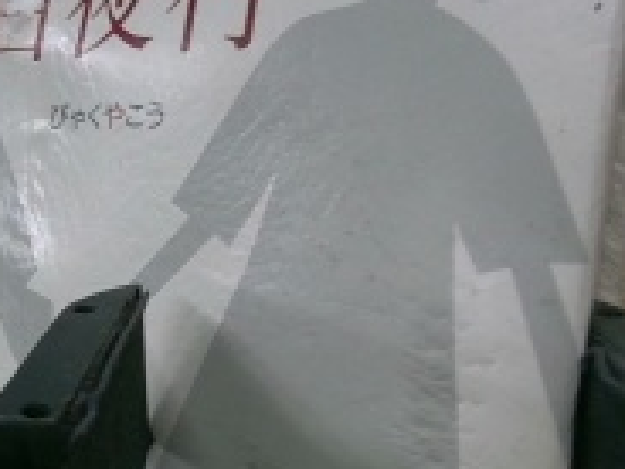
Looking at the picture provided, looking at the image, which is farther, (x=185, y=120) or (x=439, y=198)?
(x=185, y=120)

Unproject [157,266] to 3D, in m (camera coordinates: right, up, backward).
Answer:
(-0.023, -0.005, -0.111)

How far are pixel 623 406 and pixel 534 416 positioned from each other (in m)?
0.012

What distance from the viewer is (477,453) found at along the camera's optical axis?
8.4cm

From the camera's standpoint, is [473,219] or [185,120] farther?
[185,120]

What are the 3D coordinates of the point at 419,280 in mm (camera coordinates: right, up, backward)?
(13, -6, -92)

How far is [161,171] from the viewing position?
11.7 cm

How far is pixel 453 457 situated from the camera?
8.5 centimetres

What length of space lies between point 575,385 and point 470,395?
0.012 meters

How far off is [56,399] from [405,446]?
0.041 meters

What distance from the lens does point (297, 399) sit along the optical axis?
0.093 metres

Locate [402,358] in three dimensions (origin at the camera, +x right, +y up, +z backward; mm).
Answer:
(11, -15, -90)

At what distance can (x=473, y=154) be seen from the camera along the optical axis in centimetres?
9.4

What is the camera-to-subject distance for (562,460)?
0.270 feet

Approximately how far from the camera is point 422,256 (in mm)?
93

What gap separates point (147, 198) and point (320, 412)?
47 millimetres

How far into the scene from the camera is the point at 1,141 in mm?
145

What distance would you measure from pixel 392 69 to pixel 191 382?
50mm

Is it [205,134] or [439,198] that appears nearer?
[439,198]

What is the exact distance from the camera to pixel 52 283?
124mm

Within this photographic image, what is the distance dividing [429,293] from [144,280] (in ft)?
0.147
